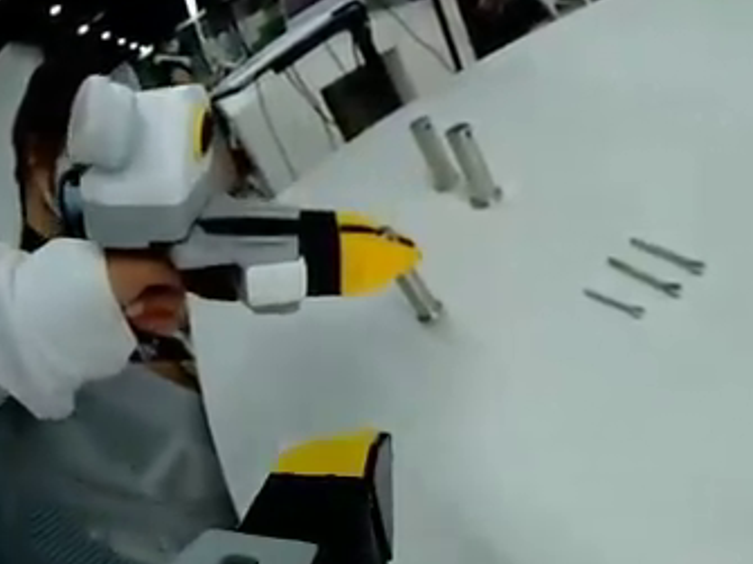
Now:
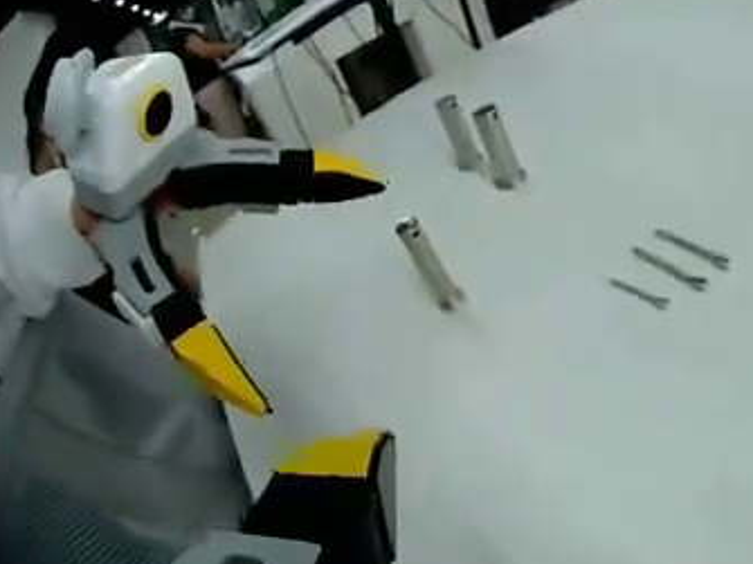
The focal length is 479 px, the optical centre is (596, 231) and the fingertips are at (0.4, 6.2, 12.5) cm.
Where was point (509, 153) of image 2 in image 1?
[484, 172]
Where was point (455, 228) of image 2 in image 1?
[435, 249]
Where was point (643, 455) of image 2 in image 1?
[627, 463]
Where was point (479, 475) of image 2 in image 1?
[468, 485]
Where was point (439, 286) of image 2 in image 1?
[419, 301]
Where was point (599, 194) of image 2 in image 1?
[575, 207]
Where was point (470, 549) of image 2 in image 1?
[468, 554]
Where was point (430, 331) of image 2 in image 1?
[413, 347]
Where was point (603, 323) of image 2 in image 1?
[584, 334]
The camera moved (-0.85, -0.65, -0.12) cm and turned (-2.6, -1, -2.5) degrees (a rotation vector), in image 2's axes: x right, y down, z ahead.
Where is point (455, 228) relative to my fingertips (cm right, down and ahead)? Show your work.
Match in image 1: (435, 249)
Lens distortion: too large to triangulate
Depth ≈ 34.0 cm
Right of the camera ≈ -10.4 cm
Down from the camera ≈ -0.2 cm
From the fingertips = (right, down, depth) - fingertips = (-10.4, -0.2, 34.0) - (0.4, 6.2, 12.5) = (-10.8, -6.4, 21.5) cm
Between the fingers? no
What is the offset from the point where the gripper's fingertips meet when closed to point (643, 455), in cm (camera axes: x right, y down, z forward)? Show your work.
Match in image 1: (627, 463)
Lens distortion: too large to triangulate
Depth ≈ 18.6 cm
Right of the camera ≈ 2.0 cm
Down from the camera ≈ 9.5 cm
From the fingertips = (right, down, depth) - fingertips = (2.0, 9.5, 18.6) - (0.4, 6.2, 12.5) = (1.6, 3.3, 6.1) cm
Between the fingers? no
